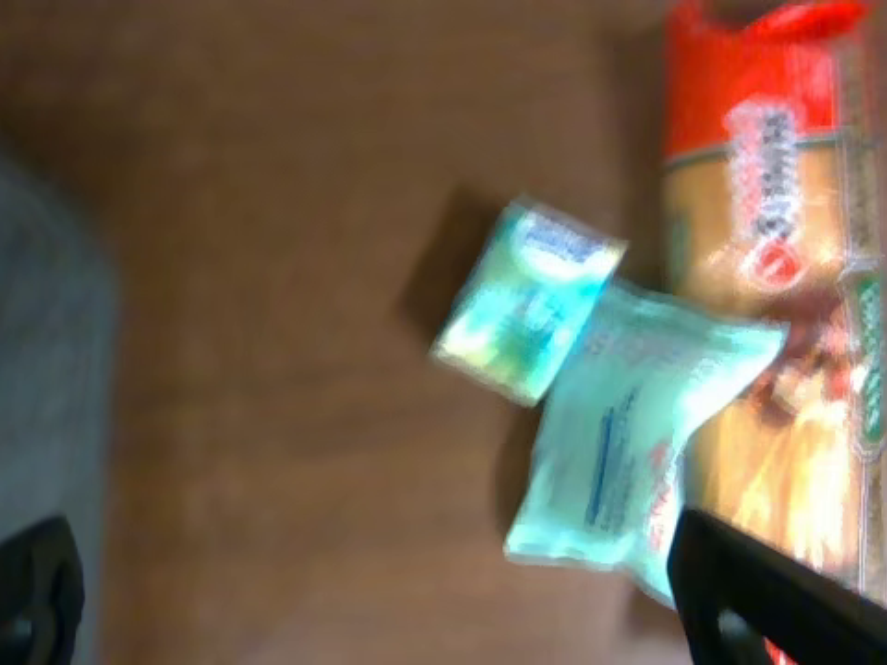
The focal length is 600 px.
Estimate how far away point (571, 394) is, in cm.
25.7
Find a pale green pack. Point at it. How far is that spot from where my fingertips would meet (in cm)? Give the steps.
Where the fingertips would meet: at (373, 545), depth ≈ 9.5 cm
Pale green pack: at (662, 362), depth ≈ 24.4 cm
Ahead = object depth − fingertip depth = 24.4 − 9.5 = 14.9 cm
Right of the fingertips ≈ 11.6 cm
Down from the fingertips ≈ -2.2 cm
Straight-line distance = √(ahead² + right² + down²) = √(14.9² + 11.6² + (-2.2)²) = 19.0 cm
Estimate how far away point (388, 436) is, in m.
0.289
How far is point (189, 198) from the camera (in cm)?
29.3
